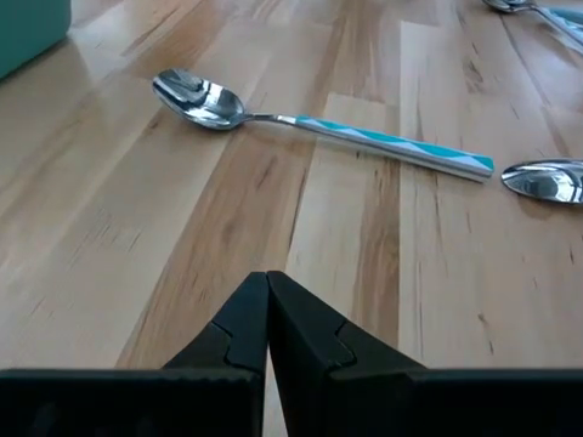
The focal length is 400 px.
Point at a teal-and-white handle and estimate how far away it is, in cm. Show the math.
Pixel: (458, 163)
Endpoints: (292, 121), (492, 171)
Size in the image = √((492 - 292)² + (171 - 121)²) = 206 px
Actual size ≈ 10.1 cm
Depth = focal length · actual size / size in the image = 400 · 10.1 / 206 = 19.6 cm
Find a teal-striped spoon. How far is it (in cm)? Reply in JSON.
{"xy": [197, 97], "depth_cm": 20.8}
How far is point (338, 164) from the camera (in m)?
0.20
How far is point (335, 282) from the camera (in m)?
0.15
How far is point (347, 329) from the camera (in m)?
0.07
